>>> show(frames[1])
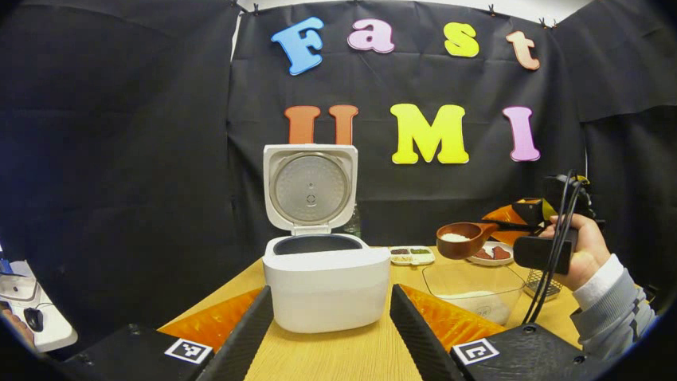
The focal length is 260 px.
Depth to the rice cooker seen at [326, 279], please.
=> Approximately 0.366 meters.
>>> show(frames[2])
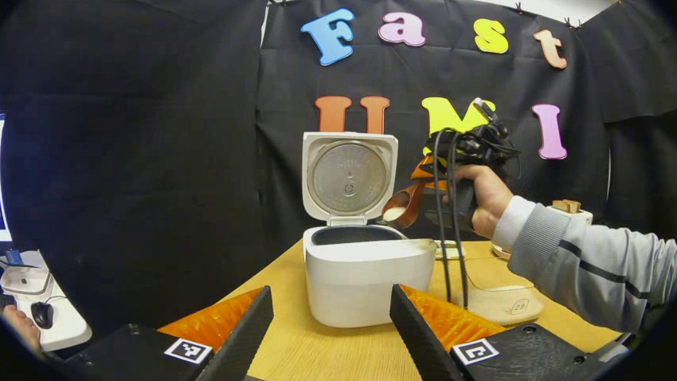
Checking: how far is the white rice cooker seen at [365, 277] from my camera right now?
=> It's about 0.356 meters away.
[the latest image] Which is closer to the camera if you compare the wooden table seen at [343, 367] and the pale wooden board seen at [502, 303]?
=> The closer one is the wooden table.
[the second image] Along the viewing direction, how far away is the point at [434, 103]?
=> Somewhere near 0.920 meters.
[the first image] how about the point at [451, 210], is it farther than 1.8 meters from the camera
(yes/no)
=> No.
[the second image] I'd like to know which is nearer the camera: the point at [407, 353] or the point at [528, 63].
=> The point at [407, 353], by the look of it.
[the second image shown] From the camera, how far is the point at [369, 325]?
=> 0.380 meters from the camera.
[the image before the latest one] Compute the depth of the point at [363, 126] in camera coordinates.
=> Somewhere near 0.986 meters.
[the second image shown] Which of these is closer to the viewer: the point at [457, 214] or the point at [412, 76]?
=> That's the point at [457, 214].
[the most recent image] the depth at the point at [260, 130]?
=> It's about 1.012 meters away.
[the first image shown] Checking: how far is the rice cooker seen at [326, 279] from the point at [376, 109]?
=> Roughly 0.822 meters.
